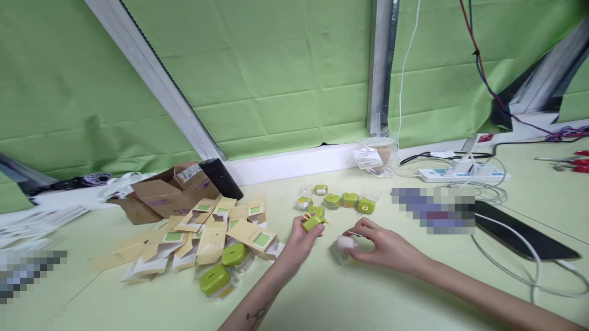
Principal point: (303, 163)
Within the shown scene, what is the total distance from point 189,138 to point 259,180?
0.364m

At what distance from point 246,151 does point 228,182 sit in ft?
0.813

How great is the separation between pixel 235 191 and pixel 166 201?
8.25 inches

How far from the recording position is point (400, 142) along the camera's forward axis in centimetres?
65.0

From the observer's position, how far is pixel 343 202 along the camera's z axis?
1.450 feet

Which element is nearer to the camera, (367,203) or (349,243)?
(349,243)

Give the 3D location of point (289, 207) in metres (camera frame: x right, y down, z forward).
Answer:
(-0.045, 0.191, 0.486)

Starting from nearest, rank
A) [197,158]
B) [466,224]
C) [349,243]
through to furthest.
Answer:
[349,243], [466,224], [197,158]

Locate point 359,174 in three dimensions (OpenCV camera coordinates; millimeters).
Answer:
(231, 59, 603)

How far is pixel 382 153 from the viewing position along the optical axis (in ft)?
1.708

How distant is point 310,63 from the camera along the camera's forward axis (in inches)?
20.06

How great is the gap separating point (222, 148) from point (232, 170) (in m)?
0.151

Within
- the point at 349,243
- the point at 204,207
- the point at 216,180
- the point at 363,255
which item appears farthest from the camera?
the point at 216,180

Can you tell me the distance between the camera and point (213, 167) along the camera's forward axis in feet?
1.568

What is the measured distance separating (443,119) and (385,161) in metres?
0.375

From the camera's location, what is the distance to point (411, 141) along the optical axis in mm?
647

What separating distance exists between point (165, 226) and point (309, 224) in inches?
15.57

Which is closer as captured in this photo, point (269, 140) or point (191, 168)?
point (191, 168)

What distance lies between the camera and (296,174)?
65.6 cm

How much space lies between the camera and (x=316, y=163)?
0.628 metres

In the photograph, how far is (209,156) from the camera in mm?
647

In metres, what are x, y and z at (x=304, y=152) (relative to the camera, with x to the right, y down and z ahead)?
(0.005, -0.064, 0.595)

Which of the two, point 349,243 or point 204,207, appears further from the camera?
point 204,207
